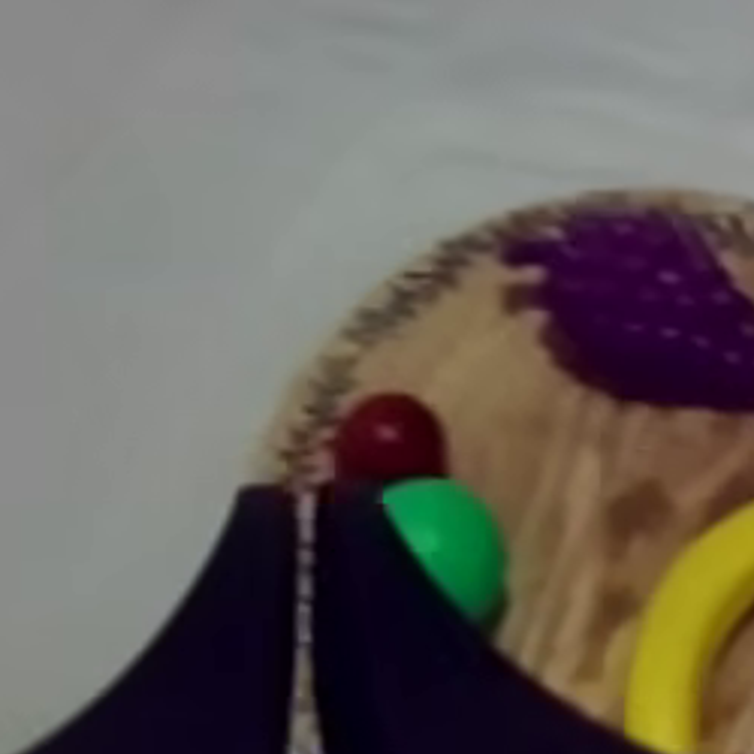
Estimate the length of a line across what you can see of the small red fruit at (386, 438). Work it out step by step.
Physical size ≈ 4.9 cm
Edge pixels: (334, 443), (442, 433)
Size in the image = √((442 − 334)² + (443 − 433)²) = 108 px
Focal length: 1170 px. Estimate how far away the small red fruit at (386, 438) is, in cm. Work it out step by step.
Depth = focal length × physical size / size in the image = 1170 × 4.9 / 108 = 53.1 cm
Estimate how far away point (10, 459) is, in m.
0.640
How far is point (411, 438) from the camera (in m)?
0.507
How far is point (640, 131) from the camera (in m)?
0.609
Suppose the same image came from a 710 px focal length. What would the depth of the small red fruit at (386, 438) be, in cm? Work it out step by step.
Depth = focal length × physical size / size in the image = 710 × 4.9 / 108 = 32.2 cm
